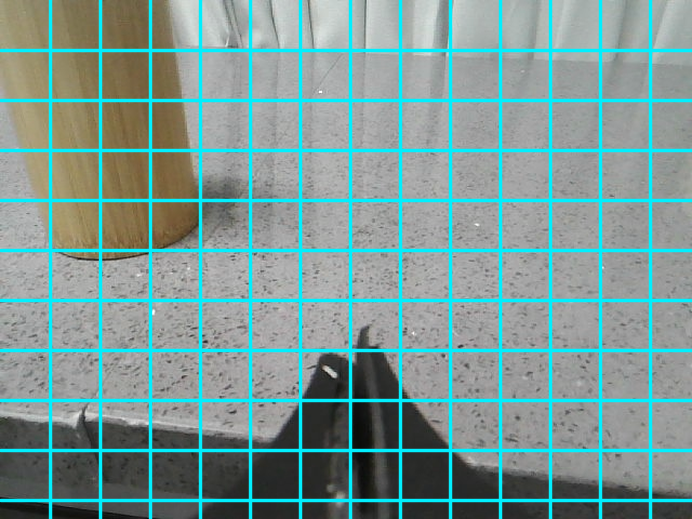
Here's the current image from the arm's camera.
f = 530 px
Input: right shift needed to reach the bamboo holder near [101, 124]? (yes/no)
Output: no
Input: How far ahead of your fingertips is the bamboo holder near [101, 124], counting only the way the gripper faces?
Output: 14.4 cm
